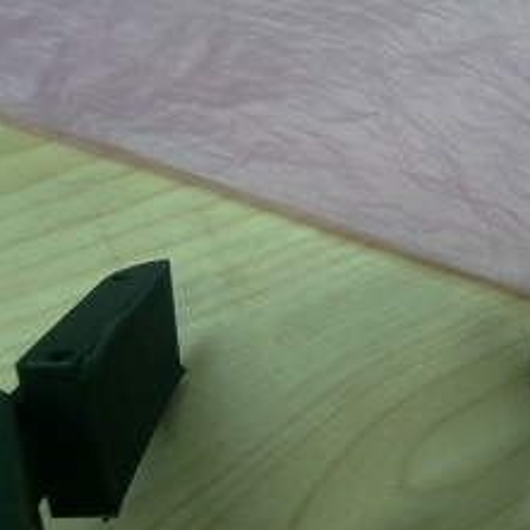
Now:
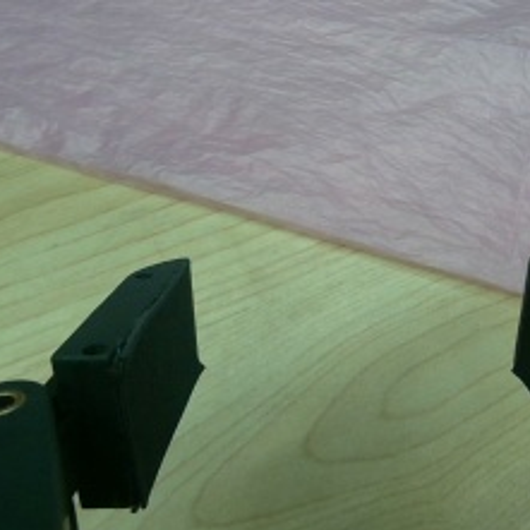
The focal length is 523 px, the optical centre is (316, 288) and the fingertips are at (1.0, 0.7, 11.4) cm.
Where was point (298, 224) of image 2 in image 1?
[293, 206]
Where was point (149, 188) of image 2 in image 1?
[98, 150]
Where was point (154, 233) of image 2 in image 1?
[101, 213]
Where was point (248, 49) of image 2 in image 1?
out of view
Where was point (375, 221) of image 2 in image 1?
[397, 206]
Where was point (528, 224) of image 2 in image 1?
out of view
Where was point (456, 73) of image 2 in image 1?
[509, 4]
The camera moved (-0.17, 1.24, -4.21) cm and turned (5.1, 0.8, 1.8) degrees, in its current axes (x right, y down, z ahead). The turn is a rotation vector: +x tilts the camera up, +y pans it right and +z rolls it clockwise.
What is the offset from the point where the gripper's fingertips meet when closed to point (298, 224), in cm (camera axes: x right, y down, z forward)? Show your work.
In image 1: (293, 206)
Lens distortion: small
With the camera's turn undone = (293, 206) rotated by (-5.1, -0.8, -1.8) degrees = (284, 254)
Parallax in y = 254 - 224 = 30 px
Pixels from centre = 254 - 288 = -34 px
Depth = (focal length * move down - pixels from centre * move ahead) / parallax = (523 * 1.24 - (-34) * (-4.21)) / 30 = (648.52 - 143.14) / 30 = 505.38 / 30 = 16.8 cm
Right of the camera = (x - centre x) * depth / focal length = (298 - 316) * 16.8 / 523 = -0.6 cm
Down from the camera = (y - centre y) * depth / focal length = (224 - 288) * 16.8 / 523 = -2.1 cm
Offset = (right, down, depth) - fingertips = (-0.6, -2.1, 16.8) - (1.0, 0.7, 11.4) = (-1.6, -2.8, 5.4) cm
Between the fingers? no
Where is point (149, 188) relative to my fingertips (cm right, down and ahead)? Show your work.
In image 1: (98, 150)
Lens distortion: small
With the camera's turn undone = (98, 150) rotated by (-5.1, -0.8, -1.8) degrees = (90, 205)
Parallax in x = 90 - 149 = -59 px
Pixels from centre = 90 - 316 = -226 px
Depth = (focal length * move right - pixels from centre * move ahead) / parallax = (523 * (-0.17) - (-226) * (-4.21)) / (-59) = (-88.91 - 951.46) / (-59) = -1040.37 / (-59) = 17.6 cm
Right of the camera = (x - centre x) * depth / focal length = (149 - 316) * 17.6 / 523 = -5.6 cm
Down from the camera = (y - centre y) * depth / focal length = (188 - 288) * 17.6 / 523 = -3.4 cm
Offset = (right, down, depth) - fingertips = (-5.6, -3.4, 17.6) - (1.0, 0.7, 11.4) = (-6.6, -4.1, 6.2) cm
Between the fingers? no
